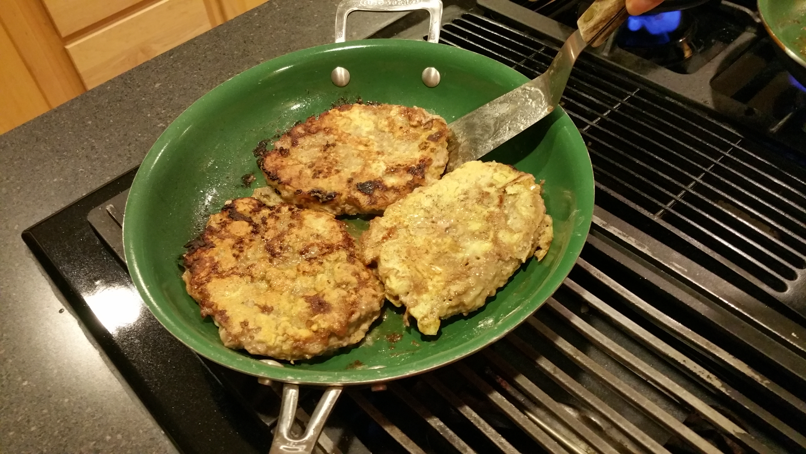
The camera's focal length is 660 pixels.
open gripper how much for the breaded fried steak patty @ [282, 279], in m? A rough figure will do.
0.11 meters
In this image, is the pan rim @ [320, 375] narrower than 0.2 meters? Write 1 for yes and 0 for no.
0
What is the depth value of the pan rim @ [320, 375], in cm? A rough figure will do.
I'd estimate 39 centimeters.
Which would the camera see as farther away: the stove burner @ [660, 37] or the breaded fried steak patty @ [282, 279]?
The stove burner lies farther out.
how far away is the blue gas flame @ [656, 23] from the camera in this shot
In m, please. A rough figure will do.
Roughly 0.65 meters.
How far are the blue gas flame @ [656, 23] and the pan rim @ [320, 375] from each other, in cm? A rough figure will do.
Close to 49 centimeters.
